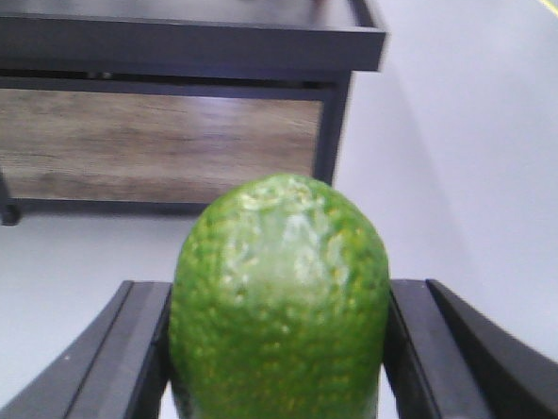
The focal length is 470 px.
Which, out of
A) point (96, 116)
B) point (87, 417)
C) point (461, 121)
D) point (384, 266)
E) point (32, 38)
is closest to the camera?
point (87, 417)

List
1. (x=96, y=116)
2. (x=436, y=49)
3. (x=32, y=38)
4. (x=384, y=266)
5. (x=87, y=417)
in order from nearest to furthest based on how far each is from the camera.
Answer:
(x=87, y=417), (x=384, y=266), (x=32, y=38), (x=96, y=116), (x=436, y=49)

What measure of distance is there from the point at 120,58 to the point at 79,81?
7.54 inches

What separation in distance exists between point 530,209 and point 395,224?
530 mm

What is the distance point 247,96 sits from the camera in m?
1.218

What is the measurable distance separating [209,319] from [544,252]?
1.741 meters

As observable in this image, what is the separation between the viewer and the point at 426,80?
2425mm

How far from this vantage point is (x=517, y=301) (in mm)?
1434

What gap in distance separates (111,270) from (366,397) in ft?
4.791

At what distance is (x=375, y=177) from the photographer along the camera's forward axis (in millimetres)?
1819

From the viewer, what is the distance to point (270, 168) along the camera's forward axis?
1.368m

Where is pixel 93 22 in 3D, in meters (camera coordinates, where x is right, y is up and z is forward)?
(-0.405, 0.410, 1.009)

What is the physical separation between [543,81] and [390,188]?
1.353 meters

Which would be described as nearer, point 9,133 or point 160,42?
point 160,42

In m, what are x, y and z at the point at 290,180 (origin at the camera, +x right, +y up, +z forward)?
(0.003, 0.007, 0.118)

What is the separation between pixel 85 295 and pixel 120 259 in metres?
0.154

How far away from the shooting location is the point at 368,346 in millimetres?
103

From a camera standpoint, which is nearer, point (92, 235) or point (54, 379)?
point (54, 379)

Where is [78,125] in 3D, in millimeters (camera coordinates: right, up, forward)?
(-551, 233, 1281)

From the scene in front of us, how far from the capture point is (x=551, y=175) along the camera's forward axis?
188.7cm

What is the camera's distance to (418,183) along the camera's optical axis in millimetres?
1811

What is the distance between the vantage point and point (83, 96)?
1.221m

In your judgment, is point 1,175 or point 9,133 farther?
point 1,175
